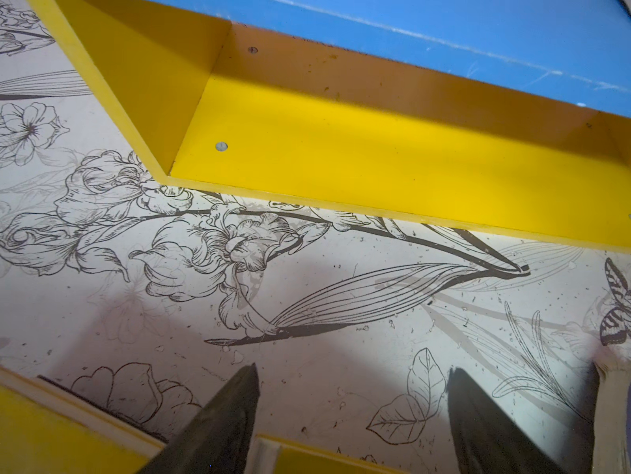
Tell me the sideways offset of the blue board at (570, 51) relative to the end effector.
Answer:
11.2 cm to the right
How far forward, along the gripper's axis, is the blue board at (570, 51) from the tips of the jaws?
Answer:
9.5 cm
